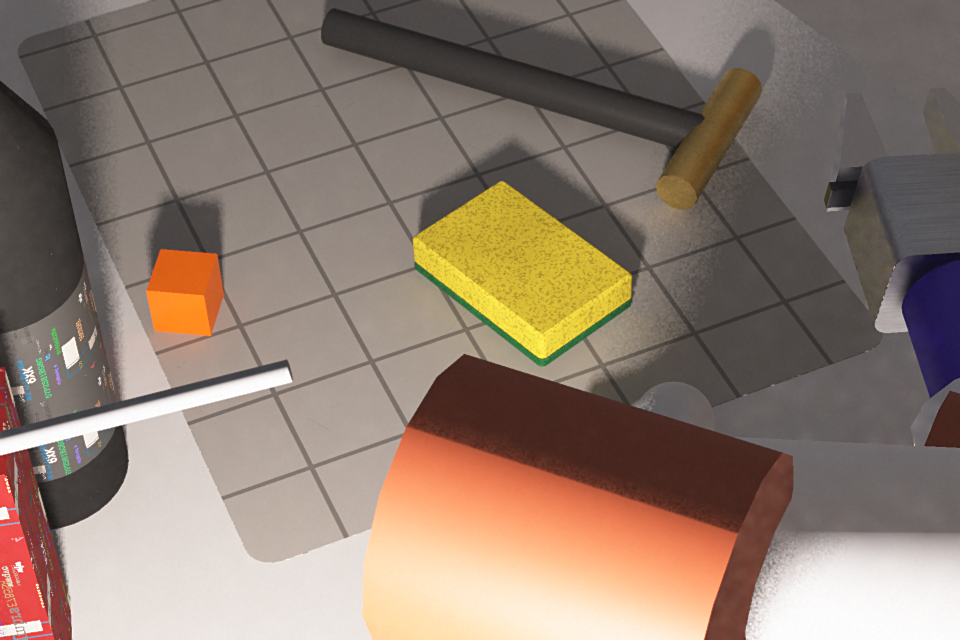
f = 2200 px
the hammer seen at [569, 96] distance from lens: 139 cm
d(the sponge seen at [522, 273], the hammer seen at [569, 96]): 16 cm
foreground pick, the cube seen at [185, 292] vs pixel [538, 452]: Pixel [538, 452]
